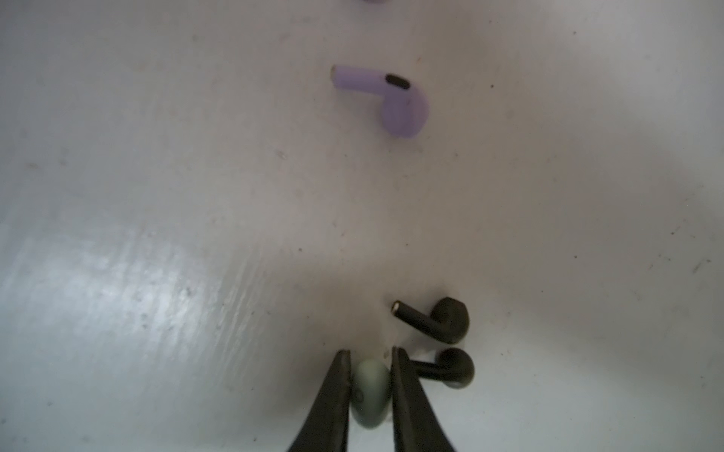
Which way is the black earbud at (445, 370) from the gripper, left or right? right
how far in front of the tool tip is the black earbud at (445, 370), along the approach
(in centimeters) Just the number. 0.6
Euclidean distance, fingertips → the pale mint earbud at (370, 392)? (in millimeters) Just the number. 11
